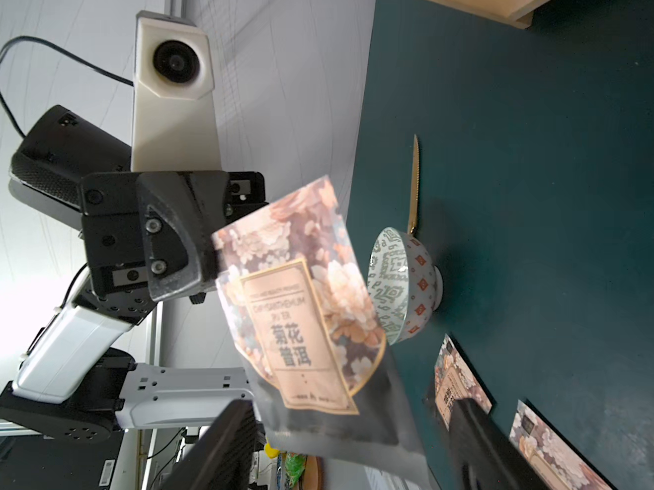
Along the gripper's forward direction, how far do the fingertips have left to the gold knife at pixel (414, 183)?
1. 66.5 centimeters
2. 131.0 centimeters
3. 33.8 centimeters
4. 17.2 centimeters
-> 3.
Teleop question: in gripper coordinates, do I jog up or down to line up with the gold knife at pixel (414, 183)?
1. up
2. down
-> 2.
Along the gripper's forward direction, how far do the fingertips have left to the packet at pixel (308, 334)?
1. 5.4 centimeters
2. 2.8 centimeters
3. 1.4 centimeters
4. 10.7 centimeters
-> 3.
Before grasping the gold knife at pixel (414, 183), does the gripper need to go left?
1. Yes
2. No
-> 2.
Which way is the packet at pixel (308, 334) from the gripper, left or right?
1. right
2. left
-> 2.
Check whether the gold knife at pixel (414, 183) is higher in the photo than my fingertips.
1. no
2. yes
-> 2.
